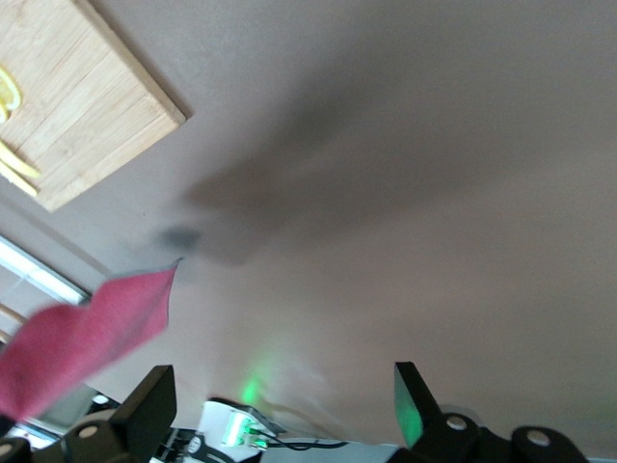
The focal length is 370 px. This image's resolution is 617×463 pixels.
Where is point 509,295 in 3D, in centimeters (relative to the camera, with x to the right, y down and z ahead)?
(23.1, 7.3, 43.1)

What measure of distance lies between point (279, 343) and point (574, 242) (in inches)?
19.36

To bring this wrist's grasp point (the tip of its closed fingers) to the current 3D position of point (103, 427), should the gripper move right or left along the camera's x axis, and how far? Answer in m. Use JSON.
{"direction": "left", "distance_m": 0.050}

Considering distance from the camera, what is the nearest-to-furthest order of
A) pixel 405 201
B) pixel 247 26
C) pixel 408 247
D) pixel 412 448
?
pixel 412 448
pixel 247 26
pixel 405 201
pixel 408 247

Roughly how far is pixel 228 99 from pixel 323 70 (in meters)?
0.101

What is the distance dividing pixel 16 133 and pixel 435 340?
60.8 cm

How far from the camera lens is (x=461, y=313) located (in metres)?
0.477

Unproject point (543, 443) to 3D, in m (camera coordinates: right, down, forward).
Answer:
(0.058, 0.052, 0.092)

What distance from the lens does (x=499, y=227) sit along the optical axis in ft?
1.210

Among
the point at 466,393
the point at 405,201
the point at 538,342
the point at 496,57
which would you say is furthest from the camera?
the point at 466,393

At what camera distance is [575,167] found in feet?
1.004

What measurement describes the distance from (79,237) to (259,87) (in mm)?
466

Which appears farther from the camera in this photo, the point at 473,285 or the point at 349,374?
the point at 349,374

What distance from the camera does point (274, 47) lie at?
1.010 ft

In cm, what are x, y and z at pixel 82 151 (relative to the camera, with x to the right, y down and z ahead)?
(-27.2, -9.7, 44.1)

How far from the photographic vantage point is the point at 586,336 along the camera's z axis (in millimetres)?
443

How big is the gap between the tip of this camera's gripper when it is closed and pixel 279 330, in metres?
0.497

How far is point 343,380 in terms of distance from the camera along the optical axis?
719 millimetres

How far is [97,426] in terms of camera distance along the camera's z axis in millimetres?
108

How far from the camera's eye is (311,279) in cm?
51.8

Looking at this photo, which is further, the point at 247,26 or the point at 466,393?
the point at 466,393

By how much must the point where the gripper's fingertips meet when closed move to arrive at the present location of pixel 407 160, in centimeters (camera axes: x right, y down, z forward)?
(10.0, -12.7, 18.3)

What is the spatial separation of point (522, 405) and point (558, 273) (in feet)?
1.061

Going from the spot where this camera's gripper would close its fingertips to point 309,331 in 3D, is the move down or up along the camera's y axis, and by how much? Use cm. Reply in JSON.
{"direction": "down", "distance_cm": 10.3}

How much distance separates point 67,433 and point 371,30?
29.5cm

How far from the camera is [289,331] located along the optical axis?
639 mm
